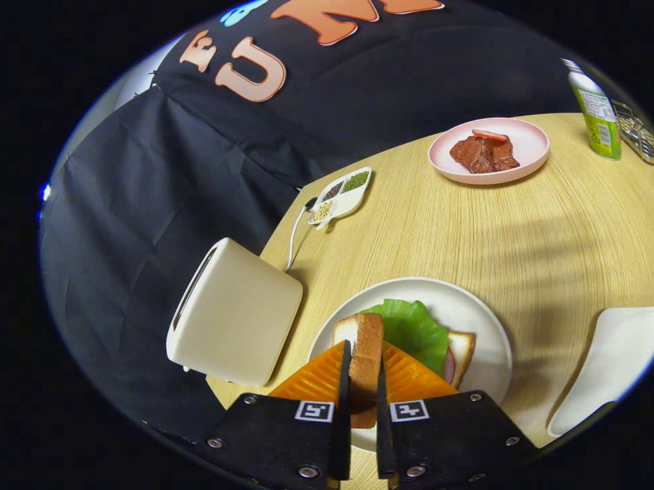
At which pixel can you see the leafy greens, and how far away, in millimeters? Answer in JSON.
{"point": [413, 330], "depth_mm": 162}
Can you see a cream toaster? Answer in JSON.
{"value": true}
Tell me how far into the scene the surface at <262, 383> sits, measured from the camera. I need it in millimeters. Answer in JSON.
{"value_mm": 259}
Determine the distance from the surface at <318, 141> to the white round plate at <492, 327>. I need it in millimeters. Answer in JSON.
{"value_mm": 826}
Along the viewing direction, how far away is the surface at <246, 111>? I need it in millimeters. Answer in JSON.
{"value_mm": 709}
